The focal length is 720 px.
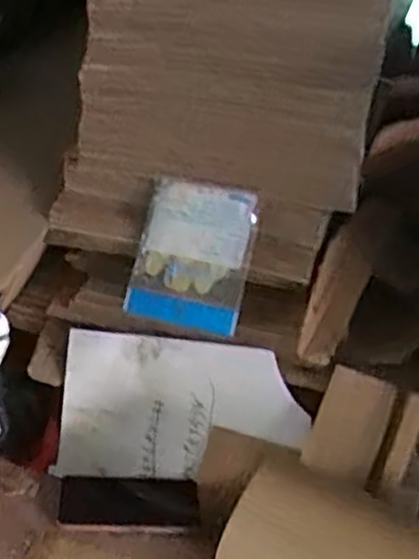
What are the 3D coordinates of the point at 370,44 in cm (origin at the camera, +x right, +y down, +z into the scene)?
(16.2, -23.6, 76.0)

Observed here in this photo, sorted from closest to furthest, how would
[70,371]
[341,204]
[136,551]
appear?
1. [136,551]
2. [341,204]
3. [70,371]

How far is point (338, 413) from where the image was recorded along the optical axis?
88.2 centimetres

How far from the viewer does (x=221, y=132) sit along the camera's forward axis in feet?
2.859

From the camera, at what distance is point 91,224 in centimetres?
92.4

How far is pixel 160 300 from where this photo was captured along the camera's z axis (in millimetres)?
891

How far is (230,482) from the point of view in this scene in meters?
0.889

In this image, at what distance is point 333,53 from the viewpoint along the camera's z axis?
79.0 centimetres

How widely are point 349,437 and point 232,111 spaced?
411 millimetres

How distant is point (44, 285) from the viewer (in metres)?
1.010

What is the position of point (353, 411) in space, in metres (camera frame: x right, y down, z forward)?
(0.172, 0.159, 0.871)

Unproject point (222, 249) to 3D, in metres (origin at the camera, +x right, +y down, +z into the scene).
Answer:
(0.015, -0.035, 0.865)

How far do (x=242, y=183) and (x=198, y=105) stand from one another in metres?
0.105

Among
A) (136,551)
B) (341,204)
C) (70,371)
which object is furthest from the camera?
(70,371)

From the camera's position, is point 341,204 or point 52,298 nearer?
point 341,204

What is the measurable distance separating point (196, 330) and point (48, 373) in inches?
8.39

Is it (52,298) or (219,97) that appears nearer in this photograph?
(219,97)

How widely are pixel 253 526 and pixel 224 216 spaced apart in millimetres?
357

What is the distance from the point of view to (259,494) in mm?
753

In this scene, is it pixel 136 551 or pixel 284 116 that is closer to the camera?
pixel 136 551

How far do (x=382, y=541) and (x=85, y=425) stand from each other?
41.3 centimetres

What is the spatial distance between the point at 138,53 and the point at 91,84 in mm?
75

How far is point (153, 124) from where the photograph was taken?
88.4cm
